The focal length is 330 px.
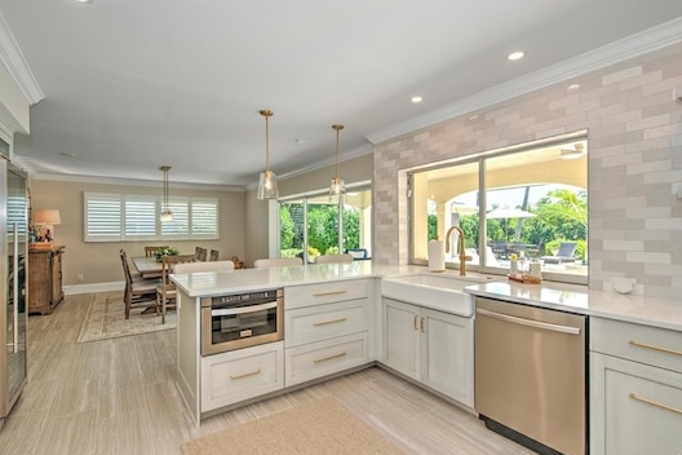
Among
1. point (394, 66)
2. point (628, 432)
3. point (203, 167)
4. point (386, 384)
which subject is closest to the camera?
point (628, 432)

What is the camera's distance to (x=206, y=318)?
2261 mm

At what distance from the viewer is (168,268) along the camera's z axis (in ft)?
15.5

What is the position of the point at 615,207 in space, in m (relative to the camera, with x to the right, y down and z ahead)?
(1.81, -0.14, 2.28)

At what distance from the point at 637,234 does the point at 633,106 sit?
818 mm

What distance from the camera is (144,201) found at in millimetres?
7683

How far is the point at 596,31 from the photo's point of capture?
204 centimetres

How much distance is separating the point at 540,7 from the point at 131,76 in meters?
2.80

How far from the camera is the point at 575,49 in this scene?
7.36ft

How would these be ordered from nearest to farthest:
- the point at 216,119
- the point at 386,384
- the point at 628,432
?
1. the point at 628,432
2. the point at 386,384
3. the point at 216,119

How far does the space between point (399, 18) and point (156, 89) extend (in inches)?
82.5

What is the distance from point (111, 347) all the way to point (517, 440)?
4039 millimetres

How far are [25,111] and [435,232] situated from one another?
4009mm

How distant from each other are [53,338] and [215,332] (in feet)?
10.6

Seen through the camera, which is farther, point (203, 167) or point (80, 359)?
point (203, 167)

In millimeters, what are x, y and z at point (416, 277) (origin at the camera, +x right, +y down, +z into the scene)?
(752, 497, 3400)

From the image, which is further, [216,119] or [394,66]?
[216,119]

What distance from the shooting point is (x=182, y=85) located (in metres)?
2.69

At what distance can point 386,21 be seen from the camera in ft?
6.23

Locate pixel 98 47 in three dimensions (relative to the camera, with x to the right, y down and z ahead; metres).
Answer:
(-1.59, -1.18, 2.08)

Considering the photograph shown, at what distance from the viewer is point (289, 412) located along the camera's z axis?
7.96ft

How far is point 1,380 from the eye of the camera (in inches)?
82.6

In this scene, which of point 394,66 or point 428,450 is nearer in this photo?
point 428,450
